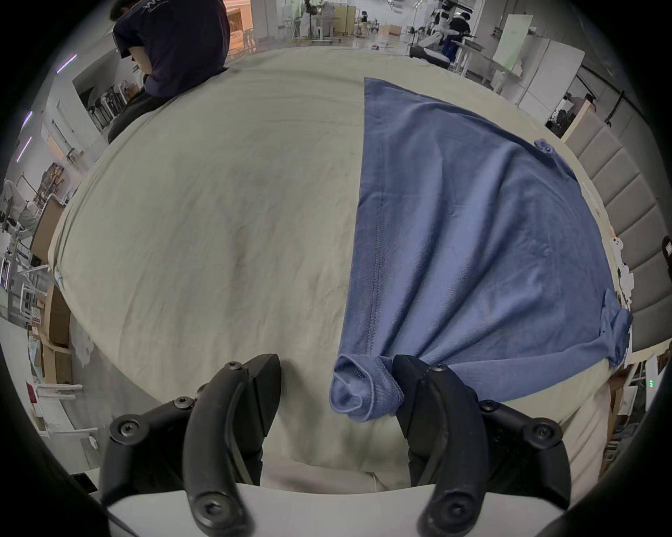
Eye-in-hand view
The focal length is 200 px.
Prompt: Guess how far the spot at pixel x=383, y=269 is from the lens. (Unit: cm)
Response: 14.8 centimetres

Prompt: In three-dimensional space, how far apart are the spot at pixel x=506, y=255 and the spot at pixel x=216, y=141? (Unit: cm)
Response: 35.9 centimetres

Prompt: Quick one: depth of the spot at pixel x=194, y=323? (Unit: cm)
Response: 11.4 centimetres

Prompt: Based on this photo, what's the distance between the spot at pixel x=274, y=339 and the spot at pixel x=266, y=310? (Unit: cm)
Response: 1.9 centimetres

